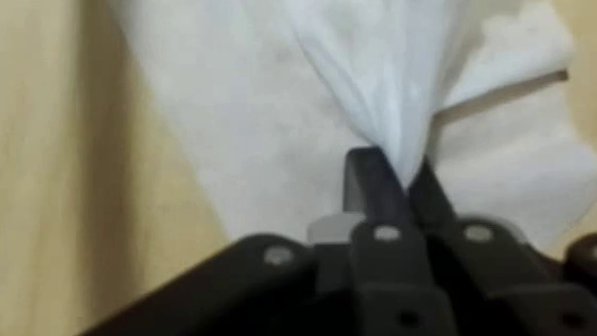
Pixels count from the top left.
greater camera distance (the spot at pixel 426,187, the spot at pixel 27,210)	the spot at pixel 27,210
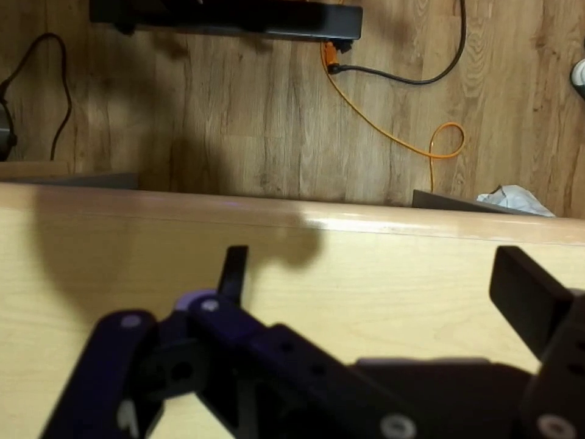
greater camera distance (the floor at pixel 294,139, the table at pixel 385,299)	the floor
